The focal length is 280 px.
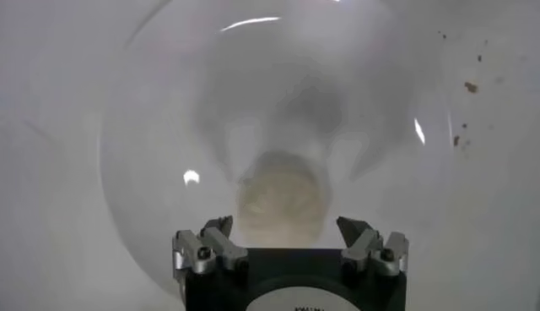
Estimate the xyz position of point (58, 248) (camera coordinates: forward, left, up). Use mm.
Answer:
(256, 200, -85)

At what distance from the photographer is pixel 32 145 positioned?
244mm

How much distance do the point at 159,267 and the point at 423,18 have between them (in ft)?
1.139

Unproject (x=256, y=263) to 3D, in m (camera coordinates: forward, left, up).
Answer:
(0.153, 0.009, -0.059)

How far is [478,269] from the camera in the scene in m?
0.304

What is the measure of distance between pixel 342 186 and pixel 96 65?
0.830ft

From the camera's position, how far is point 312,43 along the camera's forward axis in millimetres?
250

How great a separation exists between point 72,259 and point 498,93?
453 mm

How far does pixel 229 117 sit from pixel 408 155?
17.8cm

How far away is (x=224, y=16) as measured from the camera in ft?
0.767

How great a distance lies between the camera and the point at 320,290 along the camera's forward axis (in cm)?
13.1

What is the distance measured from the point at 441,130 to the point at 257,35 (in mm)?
194

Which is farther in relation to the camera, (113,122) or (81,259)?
(81,259)

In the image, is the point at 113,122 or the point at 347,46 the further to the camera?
the point at 347,46

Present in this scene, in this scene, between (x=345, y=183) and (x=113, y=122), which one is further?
(x=345, y=183)

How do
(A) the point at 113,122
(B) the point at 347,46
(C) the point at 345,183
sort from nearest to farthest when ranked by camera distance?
(A) the point at 113,122 → (B) the point at 347,46 → (C) the point at 345,183

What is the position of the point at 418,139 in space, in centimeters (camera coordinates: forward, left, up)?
(26.7, -14.1, 1.6)

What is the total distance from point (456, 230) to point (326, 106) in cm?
19.8

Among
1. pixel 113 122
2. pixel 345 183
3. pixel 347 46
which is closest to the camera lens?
pixel 113 122

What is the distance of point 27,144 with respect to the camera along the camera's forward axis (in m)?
0.243

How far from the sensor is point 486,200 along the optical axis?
0.296 meters

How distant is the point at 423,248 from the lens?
0.294 meters

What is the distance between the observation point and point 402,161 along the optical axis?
0.273 m
